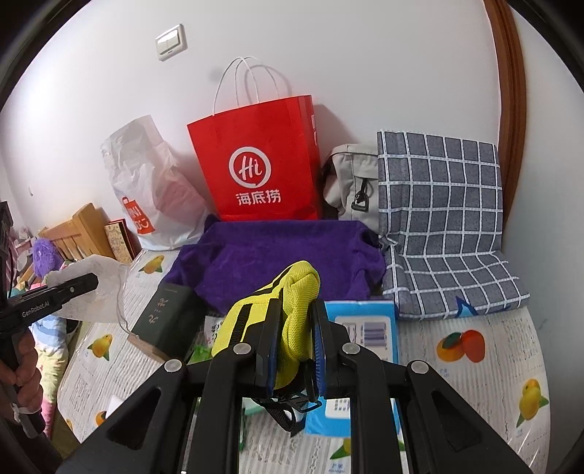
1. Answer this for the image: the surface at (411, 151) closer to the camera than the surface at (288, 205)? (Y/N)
Y
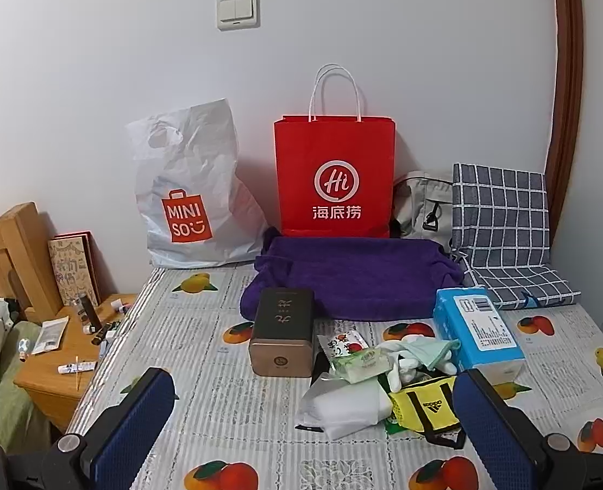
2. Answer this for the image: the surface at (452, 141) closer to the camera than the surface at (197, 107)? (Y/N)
N
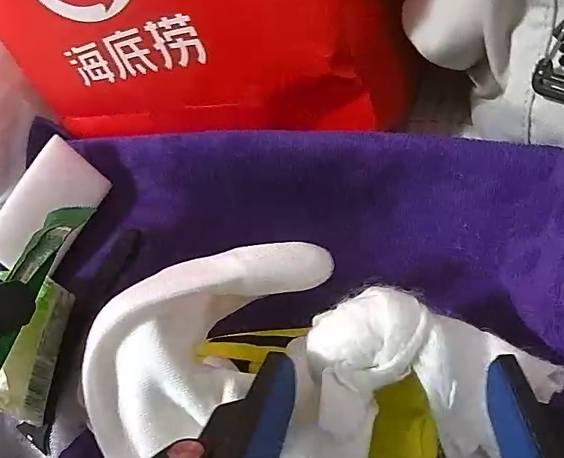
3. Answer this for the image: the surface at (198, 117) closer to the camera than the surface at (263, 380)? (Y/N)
N
